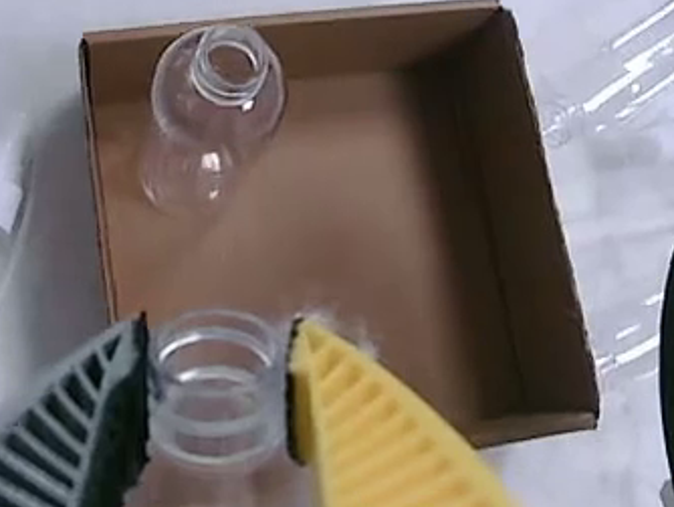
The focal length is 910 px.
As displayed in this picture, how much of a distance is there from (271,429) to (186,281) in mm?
216

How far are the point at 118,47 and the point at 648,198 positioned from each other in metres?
0.24

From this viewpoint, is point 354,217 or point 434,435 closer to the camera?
point 434,435

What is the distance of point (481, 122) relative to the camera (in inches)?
14.71

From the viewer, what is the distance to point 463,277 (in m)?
0.37

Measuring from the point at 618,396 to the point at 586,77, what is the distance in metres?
0.14

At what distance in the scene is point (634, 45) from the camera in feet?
1.40

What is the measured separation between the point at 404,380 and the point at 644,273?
0.390 feet

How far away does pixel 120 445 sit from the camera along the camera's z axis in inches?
4.26

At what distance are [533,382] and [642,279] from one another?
0.249 feet

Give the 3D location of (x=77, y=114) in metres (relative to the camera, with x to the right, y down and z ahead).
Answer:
(-0.102, -0.055, 0.350)

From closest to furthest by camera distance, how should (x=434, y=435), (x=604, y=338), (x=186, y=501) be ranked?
(x=434, y=435) < (x=186, y=501) < (x=604, y=338)

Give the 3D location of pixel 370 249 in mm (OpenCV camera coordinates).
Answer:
(13, -2, 365)

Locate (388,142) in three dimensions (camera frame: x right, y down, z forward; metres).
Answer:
(0.021, -0.046, 0.376)

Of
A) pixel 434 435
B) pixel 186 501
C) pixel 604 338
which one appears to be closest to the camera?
pixel 434 435

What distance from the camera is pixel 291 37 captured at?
34.3cm

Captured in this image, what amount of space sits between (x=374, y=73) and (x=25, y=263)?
16.2 cm

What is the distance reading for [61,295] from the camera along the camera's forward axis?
13.07 inches

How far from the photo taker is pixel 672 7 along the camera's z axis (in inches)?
17.24

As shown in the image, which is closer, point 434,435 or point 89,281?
point 434,435

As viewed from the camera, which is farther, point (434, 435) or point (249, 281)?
point (249, 281)

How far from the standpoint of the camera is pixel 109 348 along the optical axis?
0.12 meters

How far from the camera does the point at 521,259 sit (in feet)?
1.17
